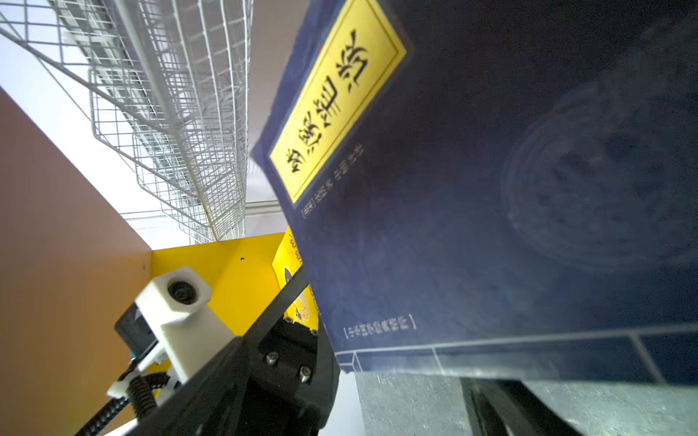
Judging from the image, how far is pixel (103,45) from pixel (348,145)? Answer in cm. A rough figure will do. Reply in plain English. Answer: Around 29 cm.
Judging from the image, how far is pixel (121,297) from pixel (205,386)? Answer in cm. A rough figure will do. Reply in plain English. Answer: Around 30 cm.
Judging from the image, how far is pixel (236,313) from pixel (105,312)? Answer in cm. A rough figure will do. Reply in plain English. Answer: Around 17 cm.
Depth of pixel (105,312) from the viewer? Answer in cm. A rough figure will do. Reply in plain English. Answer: The camera is 24 cm from pixel (105,312).
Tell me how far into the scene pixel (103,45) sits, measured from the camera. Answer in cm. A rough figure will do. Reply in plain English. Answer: Close to 22 cm.
